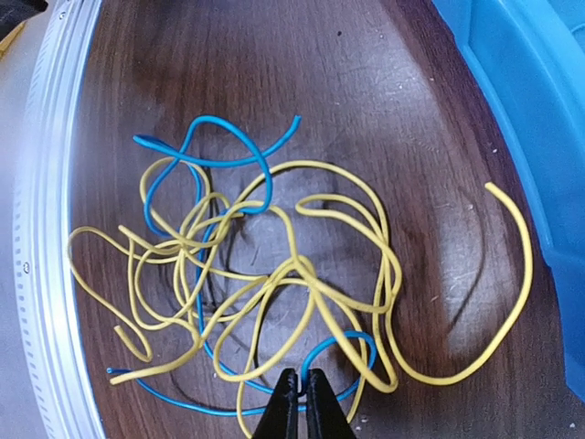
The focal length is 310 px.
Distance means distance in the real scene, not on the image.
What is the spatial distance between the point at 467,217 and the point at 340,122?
59 mm

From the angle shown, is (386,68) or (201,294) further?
(201,294)

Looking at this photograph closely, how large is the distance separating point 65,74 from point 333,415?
0.316 metres

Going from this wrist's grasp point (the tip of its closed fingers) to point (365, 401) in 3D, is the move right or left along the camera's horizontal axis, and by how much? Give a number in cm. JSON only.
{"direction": "right", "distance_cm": 2.5}

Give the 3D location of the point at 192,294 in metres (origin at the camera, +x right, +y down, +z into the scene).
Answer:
(-0.044, 0.032, 0.124)

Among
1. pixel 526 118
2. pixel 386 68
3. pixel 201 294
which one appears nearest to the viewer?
pixel 526 118

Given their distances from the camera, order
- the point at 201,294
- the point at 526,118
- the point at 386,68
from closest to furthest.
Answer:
the point at 526,118
the point at 386,68
the point at 201,294

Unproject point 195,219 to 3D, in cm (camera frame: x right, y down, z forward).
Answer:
(-4.5, 0.1, 13.2)

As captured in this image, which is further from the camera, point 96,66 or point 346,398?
point 96,66

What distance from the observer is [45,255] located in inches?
7.43

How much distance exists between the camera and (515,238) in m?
0.089

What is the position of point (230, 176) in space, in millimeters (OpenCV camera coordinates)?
(-28, -17, 130)

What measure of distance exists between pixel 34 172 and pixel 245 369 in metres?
0.254

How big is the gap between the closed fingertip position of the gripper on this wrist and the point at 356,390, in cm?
2.7

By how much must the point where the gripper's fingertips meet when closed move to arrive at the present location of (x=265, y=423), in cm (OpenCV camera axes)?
(-0.9, -0.6, -3.1)

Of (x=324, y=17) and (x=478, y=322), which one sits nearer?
(x=478, y=322)

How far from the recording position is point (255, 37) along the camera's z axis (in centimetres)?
13.3

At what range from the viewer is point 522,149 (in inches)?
2.68

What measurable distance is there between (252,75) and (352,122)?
53mm

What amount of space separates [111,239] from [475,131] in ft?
0.612

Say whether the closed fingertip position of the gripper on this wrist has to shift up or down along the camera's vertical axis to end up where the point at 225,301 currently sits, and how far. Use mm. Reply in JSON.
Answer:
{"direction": "up", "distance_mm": 20}

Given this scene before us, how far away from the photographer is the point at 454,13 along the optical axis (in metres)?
0.070

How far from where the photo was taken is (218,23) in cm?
14.3

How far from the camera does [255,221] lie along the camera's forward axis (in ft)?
0.408

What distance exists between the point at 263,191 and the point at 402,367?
0.086 m

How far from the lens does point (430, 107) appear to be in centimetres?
10.3

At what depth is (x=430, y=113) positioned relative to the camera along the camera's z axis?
10.3 centimetres
